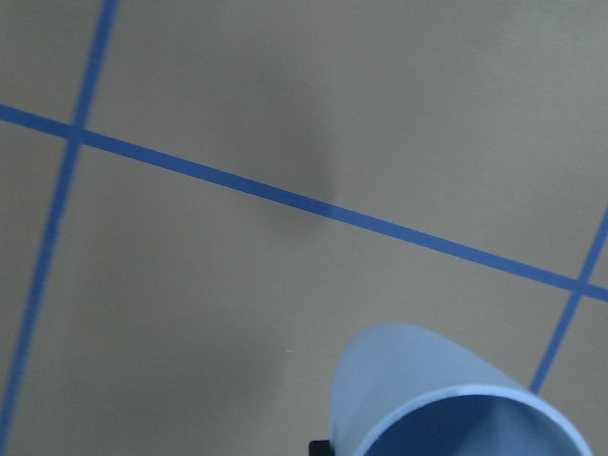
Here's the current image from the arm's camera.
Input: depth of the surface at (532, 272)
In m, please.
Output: 0.351 m
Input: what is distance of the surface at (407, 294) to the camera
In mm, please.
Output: 345 mm
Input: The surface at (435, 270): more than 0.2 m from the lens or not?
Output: yep
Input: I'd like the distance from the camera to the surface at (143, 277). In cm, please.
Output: 32.7 cm
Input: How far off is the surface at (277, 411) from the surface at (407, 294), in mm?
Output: 140 mm
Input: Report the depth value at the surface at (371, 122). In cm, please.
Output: 31.9 cm
